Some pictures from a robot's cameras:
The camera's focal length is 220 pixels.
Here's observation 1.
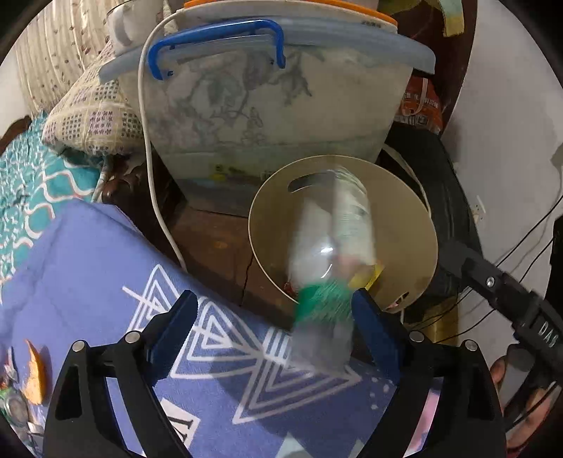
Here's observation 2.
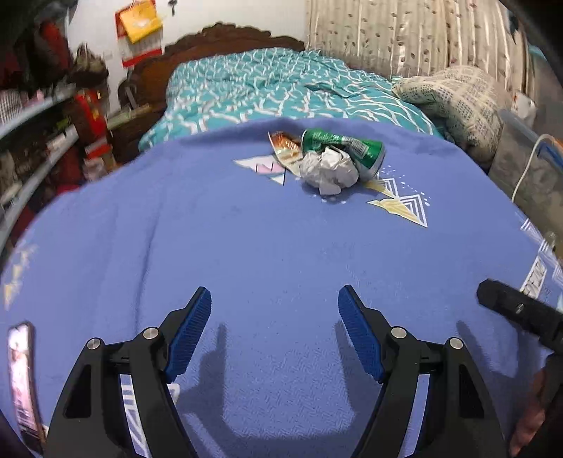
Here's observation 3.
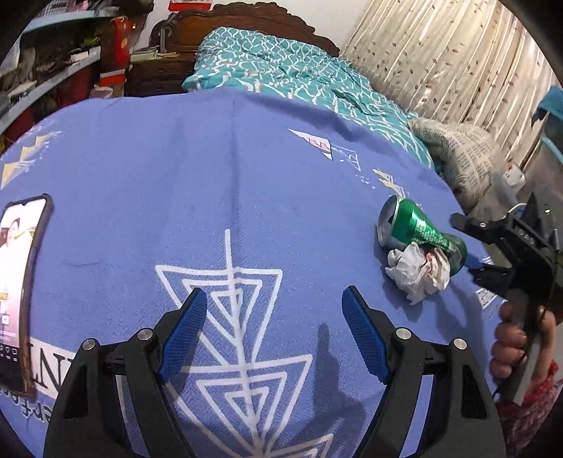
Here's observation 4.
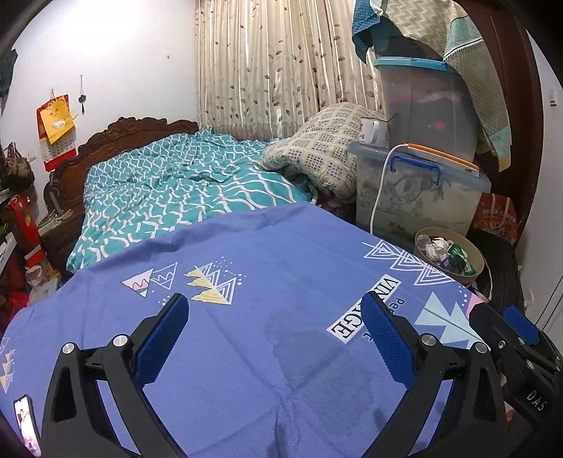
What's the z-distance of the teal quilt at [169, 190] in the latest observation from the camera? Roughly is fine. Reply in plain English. Relative to the camera, the teal quilt at [169, 190] in the latest observation sits at a depth of 96 cm.
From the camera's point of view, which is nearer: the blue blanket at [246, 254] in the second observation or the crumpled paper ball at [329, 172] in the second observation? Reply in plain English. Comparing how far the blue blanket at [246, 254] in the second observation and the crumpled paper ball at [329, 172] in the second observation are from the camera, the nearer is the blue blanket.
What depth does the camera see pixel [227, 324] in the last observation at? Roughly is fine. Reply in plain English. Measured from the camera, pixel [227, 324] in the last observation is 30 cm away.
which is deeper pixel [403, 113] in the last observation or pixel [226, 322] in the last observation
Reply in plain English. Between pixel [403, 113] in the last observation and pixel [226, 322] in the last observation, the greater distance from the camera belongs to pixel [403, 113] in the last observation.
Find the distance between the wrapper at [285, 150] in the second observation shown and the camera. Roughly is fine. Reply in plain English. The z-distance from the camera to the wrapper at [285, 150] in the second observation shown is 32 cm.
